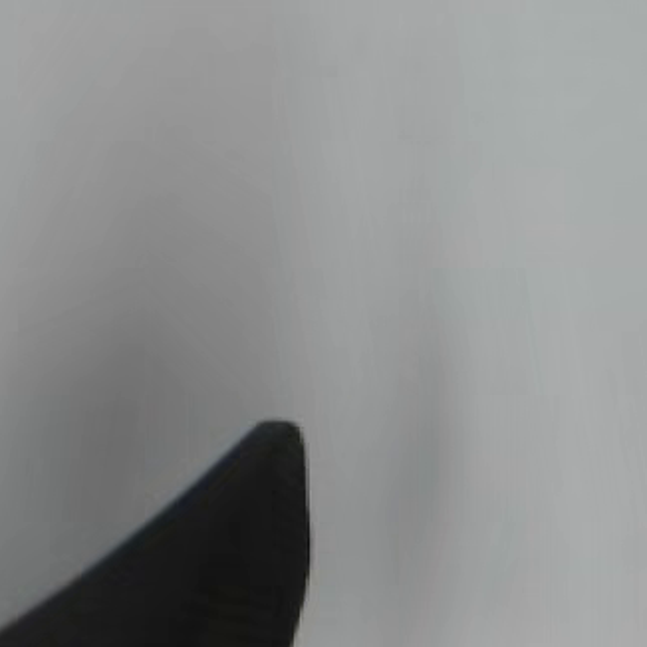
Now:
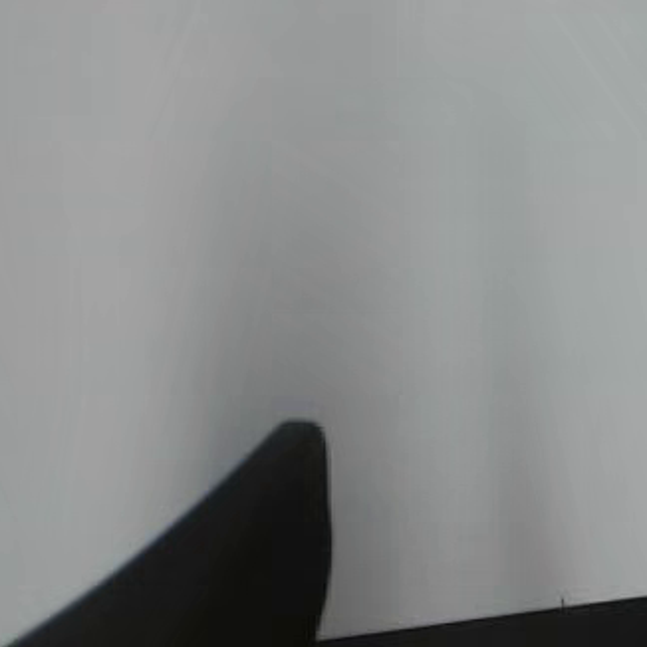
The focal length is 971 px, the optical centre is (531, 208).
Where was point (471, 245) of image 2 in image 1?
out of view
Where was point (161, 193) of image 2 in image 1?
out of view
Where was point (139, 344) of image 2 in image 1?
out of view
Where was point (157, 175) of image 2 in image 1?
out of view
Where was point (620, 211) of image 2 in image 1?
out of view
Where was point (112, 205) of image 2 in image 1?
out of view
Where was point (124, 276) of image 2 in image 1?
out of view
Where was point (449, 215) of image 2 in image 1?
out of view
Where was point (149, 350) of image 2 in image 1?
out of view
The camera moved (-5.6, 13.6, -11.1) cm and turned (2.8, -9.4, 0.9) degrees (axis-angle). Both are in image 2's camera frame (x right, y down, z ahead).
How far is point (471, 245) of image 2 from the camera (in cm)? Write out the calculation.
Same point in image 1: out of view, so can't triangulate
Depth by eye ≈ 27.1 cm
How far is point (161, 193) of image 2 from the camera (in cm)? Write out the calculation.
Same point in image 1: out of view, so can't triangulate
Depth by eye ≈ 27.8 cm
